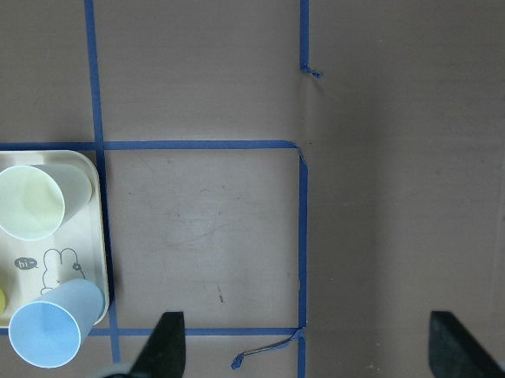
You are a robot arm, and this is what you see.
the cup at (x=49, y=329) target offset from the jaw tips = Left by 28.3 cm, down by 15.6 cm, forward by 28.9 cm
